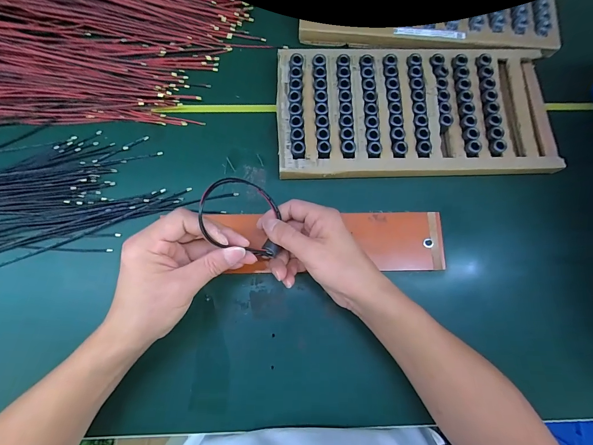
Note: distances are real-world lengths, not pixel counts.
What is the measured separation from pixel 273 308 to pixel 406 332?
0.505 ft

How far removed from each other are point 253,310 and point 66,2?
497mm

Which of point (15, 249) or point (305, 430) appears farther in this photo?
point (15, 249)

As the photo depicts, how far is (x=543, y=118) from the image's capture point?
16.35 inches

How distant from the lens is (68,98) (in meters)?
0.401

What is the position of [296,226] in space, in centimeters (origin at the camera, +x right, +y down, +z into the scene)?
(0.0, 0.4, 34.3)

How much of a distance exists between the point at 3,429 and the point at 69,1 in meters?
0.516

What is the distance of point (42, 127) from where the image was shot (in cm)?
40.2

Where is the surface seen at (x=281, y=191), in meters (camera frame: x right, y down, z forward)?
(-0.019, -0.041, 0.402)

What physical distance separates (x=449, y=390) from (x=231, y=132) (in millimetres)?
381

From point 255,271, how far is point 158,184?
169 mm

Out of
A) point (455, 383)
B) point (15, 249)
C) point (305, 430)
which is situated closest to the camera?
point (455, 383)

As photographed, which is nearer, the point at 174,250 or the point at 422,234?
the point at 174,250

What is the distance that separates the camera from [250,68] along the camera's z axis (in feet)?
1.420

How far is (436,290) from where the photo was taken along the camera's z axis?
14.82 inches

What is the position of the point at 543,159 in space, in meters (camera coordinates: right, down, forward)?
(0.318, -0.082, 0.392)

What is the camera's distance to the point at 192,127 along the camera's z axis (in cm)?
41.2

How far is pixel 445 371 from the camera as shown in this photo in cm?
28.2

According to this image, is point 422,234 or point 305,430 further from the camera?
point 422,234

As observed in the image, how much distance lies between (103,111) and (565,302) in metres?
0.722

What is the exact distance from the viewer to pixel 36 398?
0.257 metres

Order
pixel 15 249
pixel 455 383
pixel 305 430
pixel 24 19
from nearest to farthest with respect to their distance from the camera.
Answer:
pixel 455 383 → pixel 305 430 → pixel 15 249 → pixel 24 19

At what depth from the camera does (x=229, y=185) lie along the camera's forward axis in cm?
39.2
